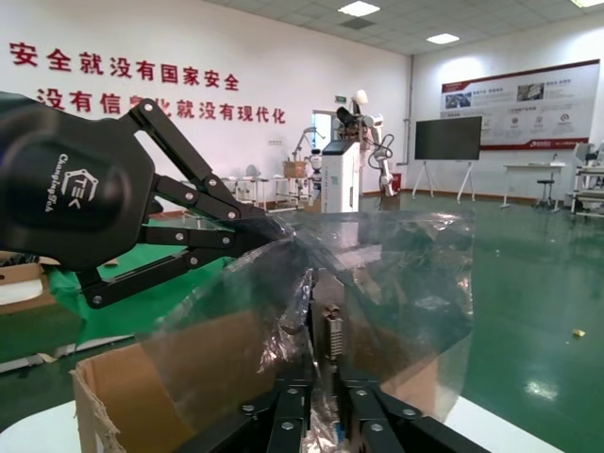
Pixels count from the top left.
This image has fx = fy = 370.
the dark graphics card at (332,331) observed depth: 16 cm.
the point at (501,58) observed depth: 623 cm.
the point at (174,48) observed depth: 521 cm.
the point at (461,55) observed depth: 667 cm.
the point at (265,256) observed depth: 18 cm.
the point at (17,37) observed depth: 429 cm.
